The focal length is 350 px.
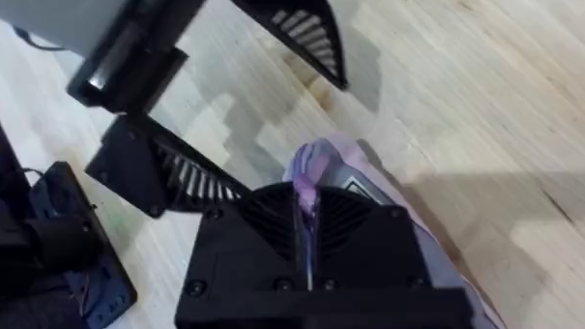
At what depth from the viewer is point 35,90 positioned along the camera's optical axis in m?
0.485

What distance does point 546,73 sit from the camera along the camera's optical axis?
0.265m

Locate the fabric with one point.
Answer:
(308, 175)

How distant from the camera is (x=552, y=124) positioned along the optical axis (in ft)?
0.858

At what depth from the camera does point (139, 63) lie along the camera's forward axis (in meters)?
0.206

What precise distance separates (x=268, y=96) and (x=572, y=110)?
25.4cm

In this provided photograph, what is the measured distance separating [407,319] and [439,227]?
213 mm

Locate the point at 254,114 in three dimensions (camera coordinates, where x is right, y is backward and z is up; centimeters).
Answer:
(-3.8, -35.7, 5.0)

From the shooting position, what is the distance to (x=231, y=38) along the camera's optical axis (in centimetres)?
37.2

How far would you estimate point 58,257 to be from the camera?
37.4cm

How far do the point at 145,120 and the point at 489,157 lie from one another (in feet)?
0.834

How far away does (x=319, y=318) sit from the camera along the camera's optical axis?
0.096m

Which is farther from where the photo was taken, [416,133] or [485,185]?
[416,133]

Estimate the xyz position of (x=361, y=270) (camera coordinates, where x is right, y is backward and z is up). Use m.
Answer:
(0.023, -0.117, -0.035)

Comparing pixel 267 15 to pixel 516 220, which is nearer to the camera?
pixel 267 15

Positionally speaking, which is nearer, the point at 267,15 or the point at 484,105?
the point at 267,15

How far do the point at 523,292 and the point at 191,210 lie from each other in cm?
25.1

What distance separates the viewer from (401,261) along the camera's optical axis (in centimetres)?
12.1
